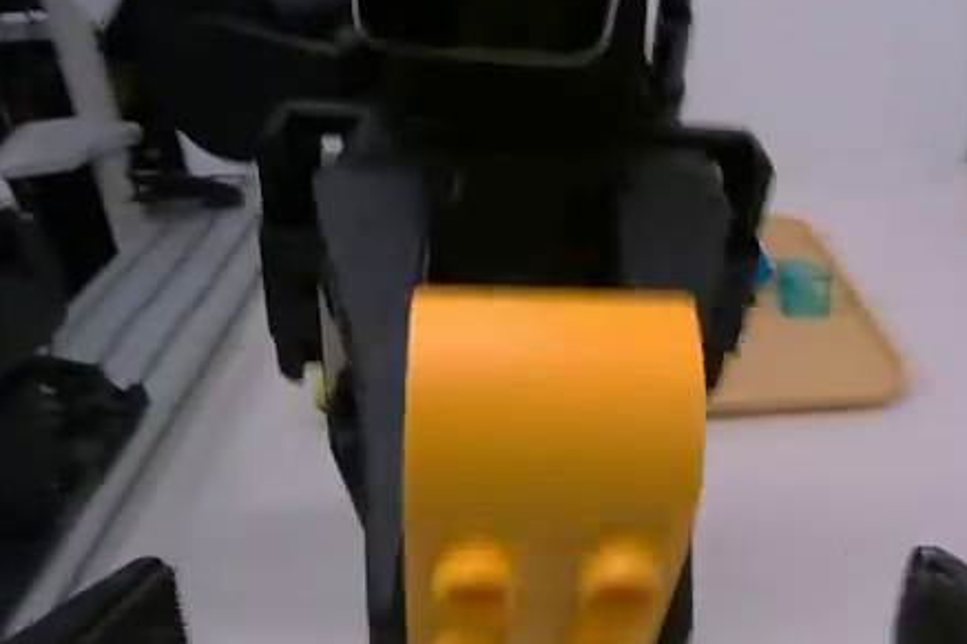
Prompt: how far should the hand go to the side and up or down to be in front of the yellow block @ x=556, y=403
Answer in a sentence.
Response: Move 0.002 metres right and 0.020 metres up to align with the yellow block @ x=556, y=403.

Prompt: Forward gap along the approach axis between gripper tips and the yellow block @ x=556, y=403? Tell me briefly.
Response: About 0.008 metres.

